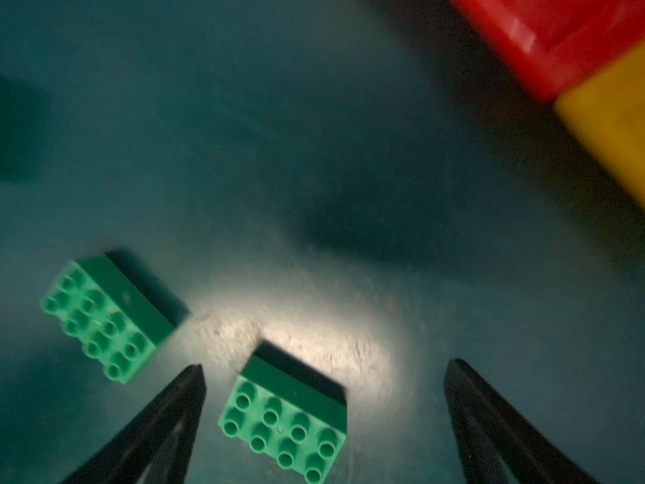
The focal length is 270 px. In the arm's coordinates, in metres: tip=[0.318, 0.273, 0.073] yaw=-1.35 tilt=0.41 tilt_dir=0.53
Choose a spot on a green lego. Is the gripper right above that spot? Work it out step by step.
Green lego: at (105, 313)
Spot straight below the gripper: (323, 311)
Offset right in the image ≈ -0.122 m
Offset up in the image ≈ 0.001 m
Image right, in the arm's axes = (cos(yaw), sin(yaw)) = (cos(-1.35), sin(-1.35)) = (0.219, -0.976)
Image up, in the arm's axes = (-sin(yaw), cos(yaw)) = (0.976, 0.219)
Move = offset right × image right + offset up × image up = -0.122 × (0.219, -0.976) + 0.001 × (0.976, 0.219) = (-0.026, 0.119) m
Target = tip + move = (0.318, 0.273) + (-0.026, 0.119) = (0.292, 0.392) m
Length of the move = √((-0.026)² + 0.119²) = 0.122 m
Lined up (within 0.02 m)? 0.122 ≥ 0.02, so no
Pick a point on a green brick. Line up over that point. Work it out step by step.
Green brick: at (279, 416)
Spot straight below the gripper: (323, 311)
Offset right in the image ≈ -0.022 m
Offset up in the image ≈ -0.047 m
Image right, in the arm's axes = (cos(yaw), sin(yaw)) = (cos(-1.35), sin(-1.35)) = (0.219, -0.976)
Image up, in the arm's axes = (-sin(yaw), cos(yaw)) = (0.976, 0.219)
Move = offset right × image right + offset up × image up = -0.022 × (0.219, -0.976) + (-0.047) × (0.976, 0.219) = (-0.051, 0.011) m
Target = tip + move = (0.318, 0.273) + (-0.051, 0.011) = (0.267, 0.284) m
Length of the move = √((-0.051)² + 0.011²) = 0.052 m
Lined up to begin with (within 0.02 m)? 0.052 ≥ 0.02, so no
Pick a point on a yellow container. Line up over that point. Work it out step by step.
Yellow container: at (631, 113)
Spot straight below the gripper: (323, 311)
Offset right in the image ≈ 0.112 m
Offset up in the image ≈ 0.088 m
Image right, in the arm's axes = (cos(yaw), sin(yaw)) = (cos(-1.35), sin(-1.35)) = (0.219, -0.976)
Image up, in the arm's axes = (-sin(yaw), cos(yaw)) = (0.976, 0.219)
Move = offset right × image right + offset up × image up = 0.112 × (0.219, -0.976) + 0.088 × (0.976, 0.219) = (0.110, -0.090) m
Target = tip + move = (0.318, 0.273) + (0.110, -0.090) = (0.428, 0.183) m
Length of the move = √(0.110² + (-0.090)²) = 0.142 m
Lined up to begin with (within 0.02 m)? 0.142 ≥ 0.02, so no
